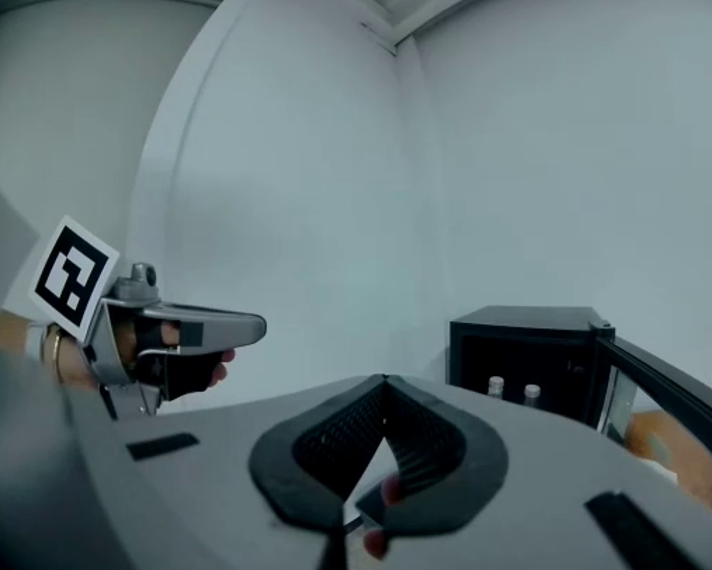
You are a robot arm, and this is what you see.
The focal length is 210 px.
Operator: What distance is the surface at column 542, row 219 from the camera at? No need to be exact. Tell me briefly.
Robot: Maybe 55cm.
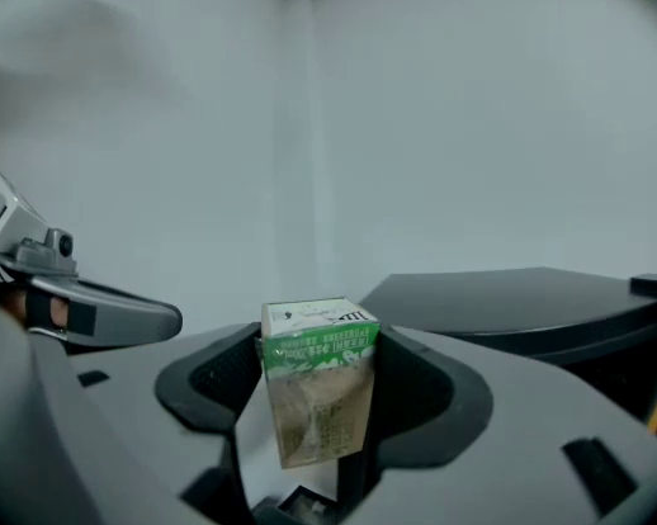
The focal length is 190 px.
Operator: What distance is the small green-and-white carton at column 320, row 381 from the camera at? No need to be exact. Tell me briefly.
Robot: Maybe 8cm.
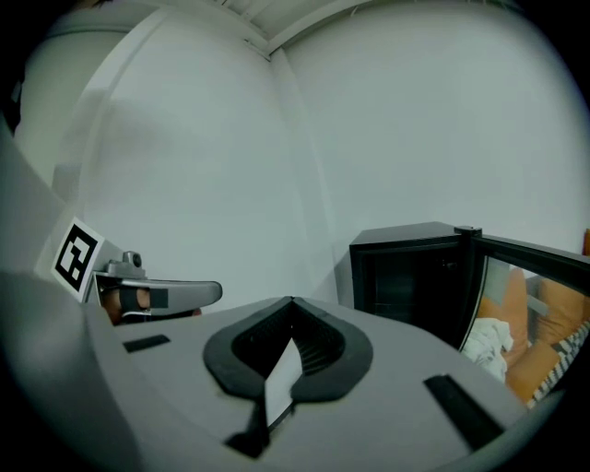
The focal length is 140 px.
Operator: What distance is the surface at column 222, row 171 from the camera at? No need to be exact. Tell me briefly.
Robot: Maybe 46cm.
